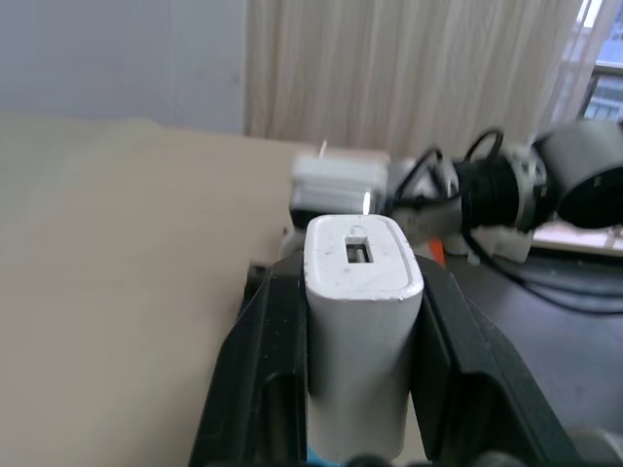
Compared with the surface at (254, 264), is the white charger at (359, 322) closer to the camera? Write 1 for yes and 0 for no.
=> 1
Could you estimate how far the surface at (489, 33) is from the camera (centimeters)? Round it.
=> The surface at (489, 33) sits about 134 centimeters away.
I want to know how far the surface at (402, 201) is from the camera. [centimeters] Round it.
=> The camera is 27 centimeters from the surface at (402, 201).
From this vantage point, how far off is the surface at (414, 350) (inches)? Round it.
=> Maybe 3 inches.
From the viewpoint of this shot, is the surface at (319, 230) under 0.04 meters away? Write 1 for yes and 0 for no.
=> 0
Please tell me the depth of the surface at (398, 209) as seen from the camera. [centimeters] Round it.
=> 27 centimeters, roughly.
